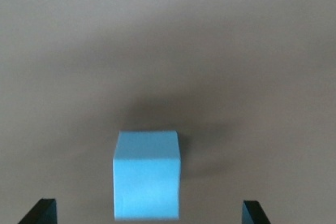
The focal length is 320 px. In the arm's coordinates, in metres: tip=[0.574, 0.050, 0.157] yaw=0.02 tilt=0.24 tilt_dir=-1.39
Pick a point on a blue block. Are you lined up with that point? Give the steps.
Blue block: pixel (147, 175)
Going straight down, the gripper lands at: (153, 99)
Offset right in the image: about -0.006 m
Offset up in the image: about -0.040 m
Image right, in the arm's axes = (cos(yaw), sin(yaw)) = (cos(0.02), sin(0.02)) = (1.000, 0.020)
Image up, in the arm's axes = (-sin(yaw), cos(yaw)) = (-0.020, 1.000)
Move = offset right * image right + offset up * image up = -0.006 * (1.000, 0.020) + (-0.040) * (-0.020, 1.000) = (-0.005, -0.040) m
New position = tip + move = (0.574, 0.050) + (-0.005, -0.040) = (0.569, 0.010) m
Length of the move = sqrt((-0.005)^2 + (-0.040)^2) = 0.040 m
Lined up (within 0.02 m)? 0.040 >= 0.02, so no
